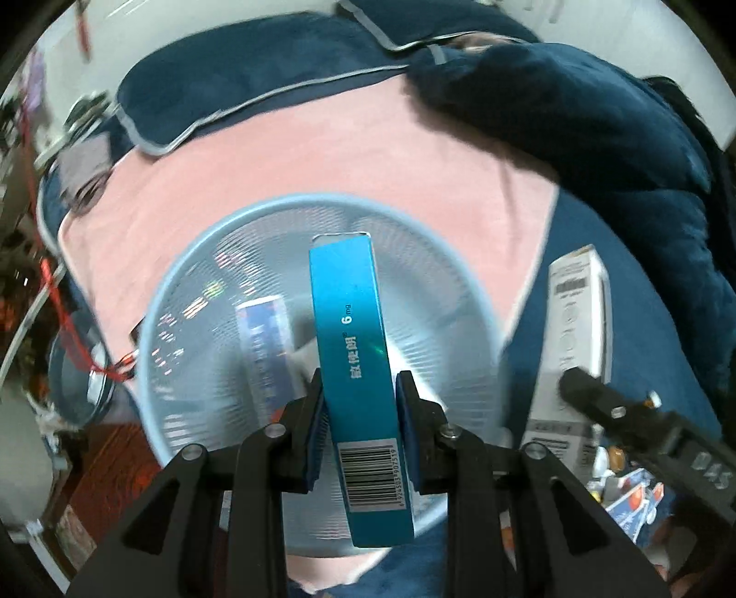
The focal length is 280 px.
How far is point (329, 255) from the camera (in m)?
0.104
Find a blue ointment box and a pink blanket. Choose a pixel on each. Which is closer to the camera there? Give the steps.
Blue ointment box: at (348, 320), depth ≈ 10.0 cm
Pink blanket: at (371, 142), depth ≈ 35.1 cm
Compare the depths: 10.0 < 35.1
Closer to the camera: blue ointment box
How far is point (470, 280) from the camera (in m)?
0.194
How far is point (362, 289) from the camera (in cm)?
10.1
